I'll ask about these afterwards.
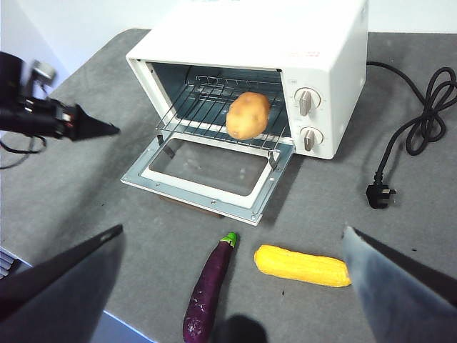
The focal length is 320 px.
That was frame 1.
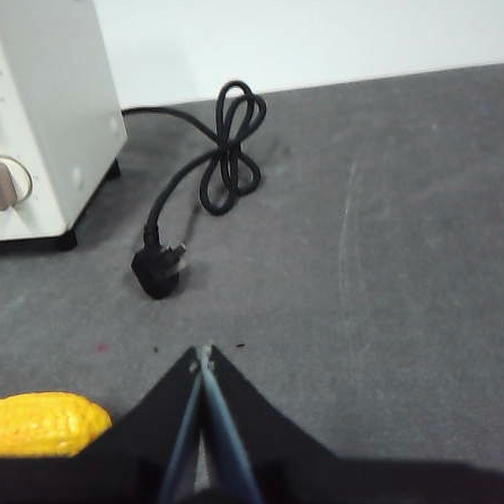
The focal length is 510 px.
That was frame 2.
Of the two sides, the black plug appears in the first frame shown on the right.
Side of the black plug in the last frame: left.
